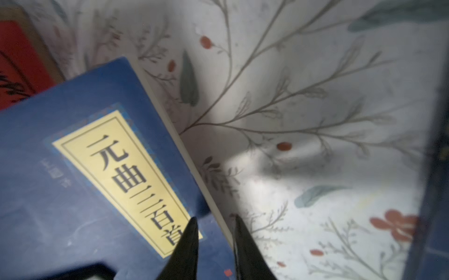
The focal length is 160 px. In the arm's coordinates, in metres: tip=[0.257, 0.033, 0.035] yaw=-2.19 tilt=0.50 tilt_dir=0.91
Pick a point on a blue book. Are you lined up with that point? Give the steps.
Blue book: pixel (103, 190)
Going straight down, the gripper lands at: (219, 227)
Gap right in the image ~ -0.051 m
Gap up in the image ~ 0.027 m
Image right, in the arm's axes = (cos(yaw), sin(yaw)) = (cos(-2.19), sin(-2.19)) = (-0.580, -0.814)
Image up, in the arm's axes = (-sin(yaw), cos(yaw)) = (0.814, -0.580)
Move = gap right * image right + gap up * image up = -0.051 * (-0.580, -0.814) + 0.027 * (0.814, -0.580) = (0.052, 0.026) m
New position = tip + move = (0.257, 0.033) + (0.052, 0.026) = (0.309, 0.059) m
Distance to move = sqrt(0.052**2 + 0.026**2) = 0.058 m
Lined up (within 0.02 m)? 0.058 >= 0.02, so no
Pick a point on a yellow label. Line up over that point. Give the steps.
Yellow label: pixel (105, 150)
Going straight down, the gripper lands at: (219, 227)
Gap right in the image ~ -0.048 m
Gap up in the image ~ 0.049 m
Image right, in the arm's axes = (cos(yaw), sin(yaw)) = (cos(-2.19), sin(-2.19)) = (-0.580, -0.814)
Image up, in the arm's axes = (-sin(yaw), cos(yaw)) = (0.814, -0.580)
Move = gap right * image right + gap up * image up = -0.048 * (-0.580, -0.814) + 0.049 * (0.814, -0.580) = (0.068, 0.011) m
New position = tip + move = (0.257, 0.033) + (0.068, 0.011) = (0.325, 0.044) m
Distance to move = sqrt(0.068**2 + 0.011**2) = 0.069 m
Lined up before moving (within 0.02 m)? 0.069 >= 0.02, so no
